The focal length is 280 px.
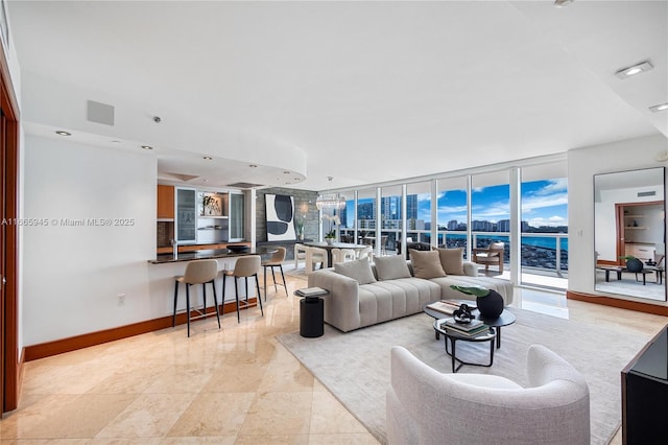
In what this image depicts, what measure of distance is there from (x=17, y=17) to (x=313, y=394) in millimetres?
3312

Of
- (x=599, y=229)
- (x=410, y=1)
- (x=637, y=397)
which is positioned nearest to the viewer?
(x=637, y=397)

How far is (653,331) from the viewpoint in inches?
139

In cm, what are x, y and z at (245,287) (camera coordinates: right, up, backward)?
(-143, -106, -456)

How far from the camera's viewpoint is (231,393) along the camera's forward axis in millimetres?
2281

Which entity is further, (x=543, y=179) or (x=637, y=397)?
(x=543, y=179)

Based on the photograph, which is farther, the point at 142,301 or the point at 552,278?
the point at 552,278

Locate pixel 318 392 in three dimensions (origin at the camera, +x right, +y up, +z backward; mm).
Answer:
(-123, -1375, -2285)

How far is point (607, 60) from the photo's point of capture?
5.85 feet

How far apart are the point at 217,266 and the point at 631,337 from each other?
5283 mm

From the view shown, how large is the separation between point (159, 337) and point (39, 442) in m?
1.61

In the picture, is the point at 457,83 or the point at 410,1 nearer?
the point at 410,1

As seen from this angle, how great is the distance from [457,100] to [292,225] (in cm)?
710

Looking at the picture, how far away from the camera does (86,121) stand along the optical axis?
2762mm

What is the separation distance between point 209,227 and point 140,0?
597cm

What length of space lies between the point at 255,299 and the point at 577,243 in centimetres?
568

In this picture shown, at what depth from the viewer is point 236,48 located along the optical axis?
6.96 feet

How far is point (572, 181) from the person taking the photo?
5.02 metres

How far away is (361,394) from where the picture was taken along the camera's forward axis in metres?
2.23

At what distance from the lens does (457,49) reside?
2119 millimetres

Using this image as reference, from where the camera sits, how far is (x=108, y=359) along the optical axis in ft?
9.34

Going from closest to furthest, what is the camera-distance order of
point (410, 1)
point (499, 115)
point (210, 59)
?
point (410, 1), point (210, 59), point (499, 115)

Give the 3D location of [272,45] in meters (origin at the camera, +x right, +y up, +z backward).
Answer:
(-0.45, 1.31, -2.09)
